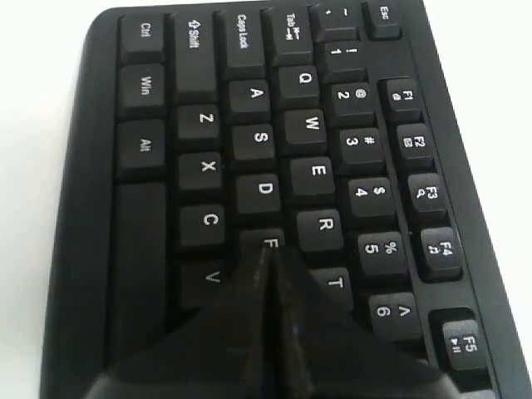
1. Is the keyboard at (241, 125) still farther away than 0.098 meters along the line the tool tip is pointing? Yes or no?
no
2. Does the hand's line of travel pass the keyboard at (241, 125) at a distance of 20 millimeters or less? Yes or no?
no
